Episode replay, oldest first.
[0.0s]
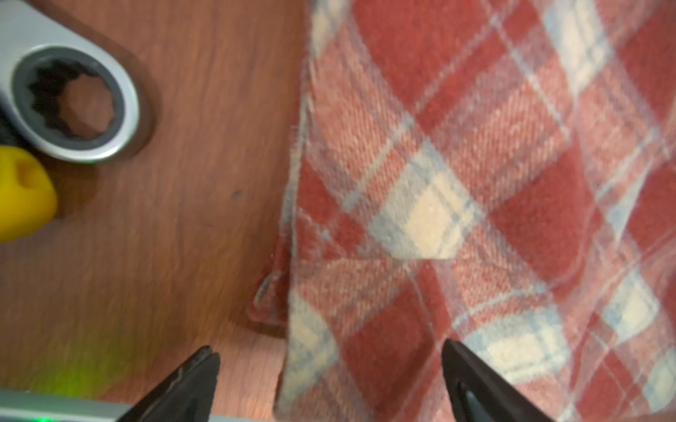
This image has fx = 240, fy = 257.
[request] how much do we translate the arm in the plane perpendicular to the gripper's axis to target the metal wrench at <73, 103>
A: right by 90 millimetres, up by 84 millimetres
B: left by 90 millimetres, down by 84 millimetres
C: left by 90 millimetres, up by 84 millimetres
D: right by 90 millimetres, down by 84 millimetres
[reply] C
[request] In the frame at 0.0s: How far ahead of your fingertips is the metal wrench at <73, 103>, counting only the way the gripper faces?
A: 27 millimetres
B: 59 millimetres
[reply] A
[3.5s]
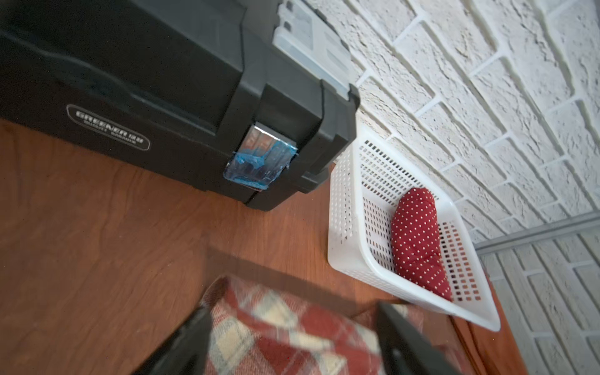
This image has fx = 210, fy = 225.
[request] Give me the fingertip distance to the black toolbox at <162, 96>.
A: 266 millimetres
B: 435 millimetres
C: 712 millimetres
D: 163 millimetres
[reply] D
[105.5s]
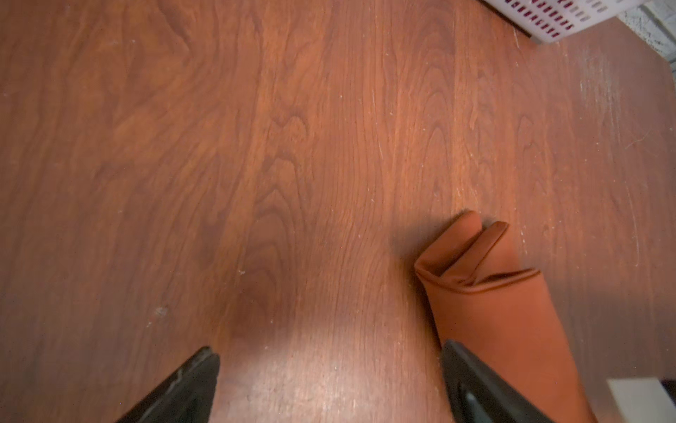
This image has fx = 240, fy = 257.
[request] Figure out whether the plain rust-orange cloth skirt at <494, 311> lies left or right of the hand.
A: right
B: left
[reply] A
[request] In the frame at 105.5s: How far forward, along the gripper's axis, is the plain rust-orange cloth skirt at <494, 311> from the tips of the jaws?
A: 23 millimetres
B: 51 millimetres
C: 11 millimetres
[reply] B
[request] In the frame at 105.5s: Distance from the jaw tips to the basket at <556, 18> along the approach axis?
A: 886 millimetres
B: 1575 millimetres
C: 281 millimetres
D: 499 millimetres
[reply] C
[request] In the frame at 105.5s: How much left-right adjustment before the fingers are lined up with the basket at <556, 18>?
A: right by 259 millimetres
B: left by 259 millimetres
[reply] A
